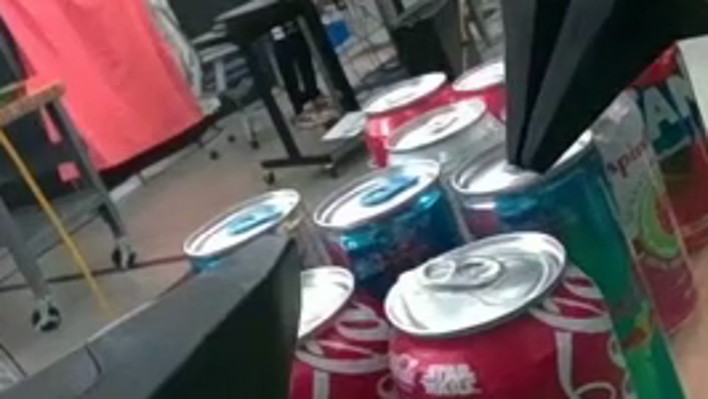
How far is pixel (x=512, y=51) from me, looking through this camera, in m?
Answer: It's 0.275 m away.
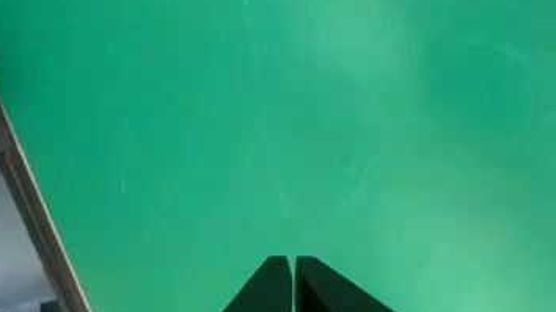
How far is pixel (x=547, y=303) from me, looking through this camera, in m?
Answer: It's 0.240 m away.
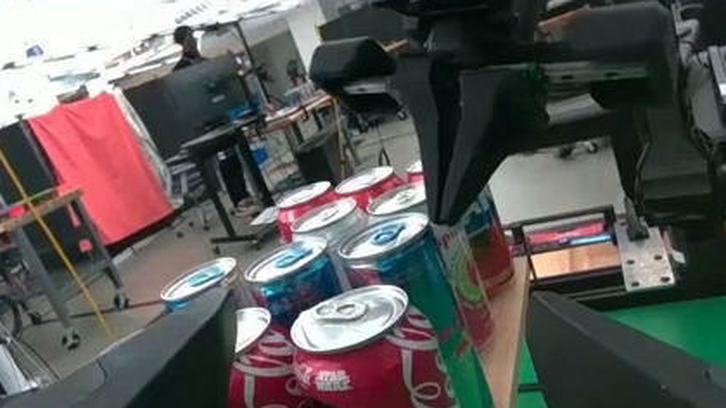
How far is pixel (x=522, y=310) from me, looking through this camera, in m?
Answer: It's 0.447 m away.
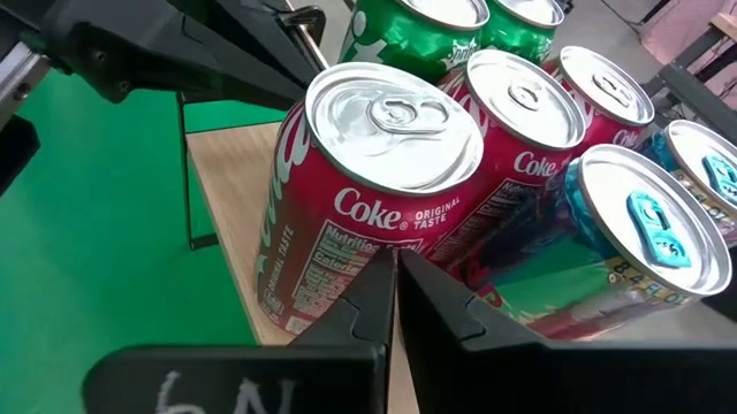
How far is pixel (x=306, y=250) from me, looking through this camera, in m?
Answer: It's 0.119 m away.
